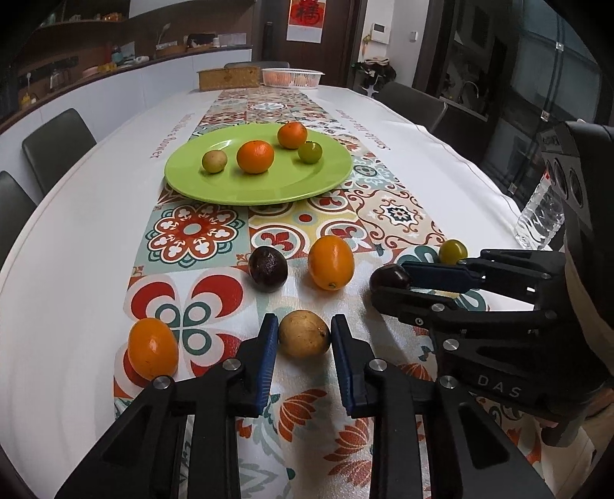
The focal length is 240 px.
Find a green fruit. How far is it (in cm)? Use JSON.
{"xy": [310, 153], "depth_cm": 25.4}
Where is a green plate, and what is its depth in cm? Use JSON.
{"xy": [288, 179], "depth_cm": 24.0}
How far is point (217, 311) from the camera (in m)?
0.14
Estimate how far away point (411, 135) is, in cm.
46.2
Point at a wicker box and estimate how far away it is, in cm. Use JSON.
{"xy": [235, 76], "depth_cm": 70.1}
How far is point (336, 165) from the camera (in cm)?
24.7
